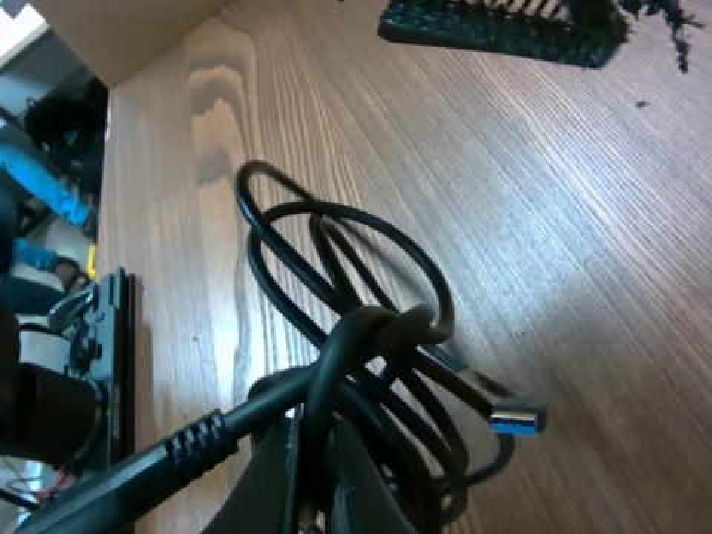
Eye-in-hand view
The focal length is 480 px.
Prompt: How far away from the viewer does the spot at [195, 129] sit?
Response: 0.533 metres.

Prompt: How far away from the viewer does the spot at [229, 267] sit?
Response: 0.402 metres.

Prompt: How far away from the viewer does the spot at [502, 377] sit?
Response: 0.269 metres.

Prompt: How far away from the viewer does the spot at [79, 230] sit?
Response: 2.025 metres.

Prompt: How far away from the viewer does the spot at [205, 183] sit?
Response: 0.476 metres.

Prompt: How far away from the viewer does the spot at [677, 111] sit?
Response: 0.301 metres.

